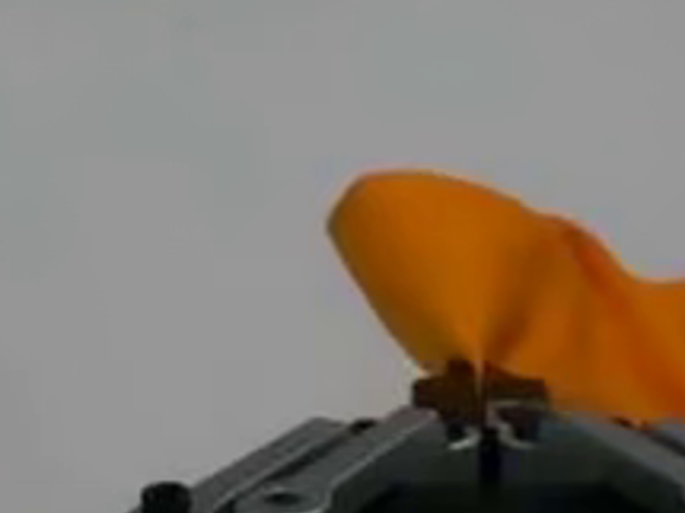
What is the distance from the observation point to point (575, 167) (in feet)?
1.555

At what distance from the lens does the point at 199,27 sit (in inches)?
21.27

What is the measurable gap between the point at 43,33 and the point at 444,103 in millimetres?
204

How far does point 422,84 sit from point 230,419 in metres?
0.219

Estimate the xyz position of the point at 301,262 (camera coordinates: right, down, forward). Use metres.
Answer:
(-0.016, 0.002, 0.423)

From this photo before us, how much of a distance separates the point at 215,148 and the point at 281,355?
0.122 meters

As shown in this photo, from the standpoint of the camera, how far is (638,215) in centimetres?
45.2

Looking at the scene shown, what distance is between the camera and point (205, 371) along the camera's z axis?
0.381 m

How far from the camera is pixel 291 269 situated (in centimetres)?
42.0

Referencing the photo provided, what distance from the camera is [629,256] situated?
434 mm

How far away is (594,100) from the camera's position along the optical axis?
1.684 ft

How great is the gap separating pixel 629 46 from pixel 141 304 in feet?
1.001

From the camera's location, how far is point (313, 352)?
0.389m

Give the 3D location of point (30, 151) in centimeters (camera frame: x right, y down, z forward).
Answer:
(-13.4, -4.7, 46.3)

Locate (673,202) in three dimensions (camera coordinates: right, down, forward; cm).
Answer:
(14.9, -2.4, 46.1)

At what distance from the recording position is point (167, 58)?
0.517 metres
